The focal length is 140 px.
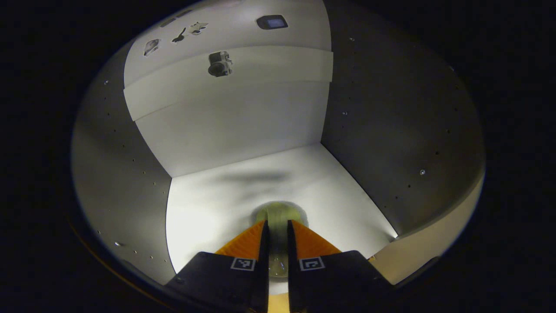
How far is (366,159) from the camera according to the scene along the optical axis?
0.203 meters

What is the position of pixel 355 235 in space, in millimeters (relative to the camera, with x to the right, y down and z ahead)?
(118, 132, 154)

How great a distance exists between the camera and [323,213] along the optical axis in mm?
193

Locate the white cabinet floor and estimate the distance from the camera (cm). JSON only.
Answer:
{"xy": [208, 208], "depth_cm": 20.3}

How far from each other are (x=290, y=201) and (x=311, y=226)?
0.057 metres

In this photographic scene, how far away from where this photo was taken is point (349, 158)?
0.246 meters

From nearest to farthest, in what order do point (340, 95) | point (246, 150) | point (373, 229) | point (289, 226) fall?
point (289, 226) < point (373, 229) < point (340, 95) < point (246, 150)

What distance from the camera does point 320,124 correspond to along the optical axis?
0.297 metres

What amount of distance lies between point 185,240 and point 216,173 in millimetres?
165

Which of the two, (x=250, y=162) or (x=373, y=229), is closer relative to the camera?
(x=373, y=229)

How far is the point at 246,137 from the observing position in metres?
0.256

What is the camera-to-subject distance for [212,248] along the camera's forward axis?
0.480 ft

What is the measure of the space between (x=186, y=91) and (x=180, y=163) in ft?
0.524

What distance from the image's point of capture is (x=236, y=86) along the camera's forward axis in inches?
7.19

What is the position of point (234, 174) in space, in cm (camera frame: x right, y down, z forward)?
(-8.3, 3.5, 26.4)

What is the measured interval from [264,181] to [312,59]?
0.270 m

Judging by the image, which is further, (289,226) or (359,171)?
(359,171)

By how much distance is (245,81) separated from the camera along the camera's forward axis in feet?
0.598
